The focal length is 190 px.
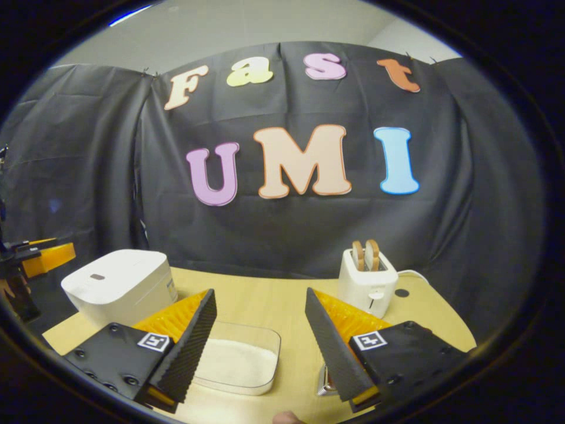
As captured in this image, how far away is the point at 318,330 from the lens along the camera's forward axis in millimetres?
100

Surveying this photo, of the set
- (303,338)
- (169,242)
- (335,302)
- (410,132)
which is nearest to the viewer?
(335,302)

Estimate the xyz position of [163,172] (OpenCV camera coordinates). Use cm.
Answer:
(-56.5, -22.1, 77.1)

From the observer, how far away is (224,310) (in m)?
0.468

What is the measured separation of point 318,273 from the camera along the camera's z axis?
787mm

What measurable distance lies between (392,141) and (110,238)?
1449 mm

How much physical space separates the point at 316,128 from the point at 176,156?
0.653 metres

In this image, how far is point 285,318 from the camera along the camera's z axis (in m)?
0.445

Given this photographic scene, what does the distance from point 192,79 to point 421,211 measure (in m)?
1.344

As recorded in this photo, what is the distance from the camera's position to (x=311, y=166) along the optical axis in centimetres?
72.4

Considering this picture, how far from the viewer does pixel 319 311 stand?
10.5cm

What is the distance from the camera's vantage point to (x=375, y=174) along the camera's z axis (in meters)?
0.686

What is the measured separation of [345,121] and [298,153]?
265 millimetres

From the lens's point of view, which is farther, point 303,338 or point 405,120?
point 405,120

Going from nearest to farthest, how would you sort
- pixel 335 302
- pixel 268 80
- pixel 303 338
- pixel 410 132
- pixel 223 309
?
pixel 335 302 < pixel 303 338 < pixel 223 309 < pixel 410 132 < pixel 268 80

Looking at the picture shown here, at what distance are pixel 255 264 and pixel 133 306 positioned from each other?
2.015 ft

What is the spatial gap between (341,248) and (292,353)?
0.529 meters

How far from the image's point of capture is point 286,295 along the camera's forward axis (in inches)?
22.17

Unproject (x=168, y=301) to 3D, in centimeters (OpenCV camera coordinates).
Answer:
(-27.7, 25.3, 35.7)

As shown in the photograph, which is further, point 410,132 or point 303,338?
point 410,132

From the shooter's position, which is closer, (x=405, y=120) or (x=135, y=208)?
(x=405, y=120)

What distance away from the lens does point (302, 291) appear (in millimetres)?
582

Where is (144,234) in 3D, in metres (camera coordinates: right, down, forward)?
(-0.712, 0.131, 0.792)
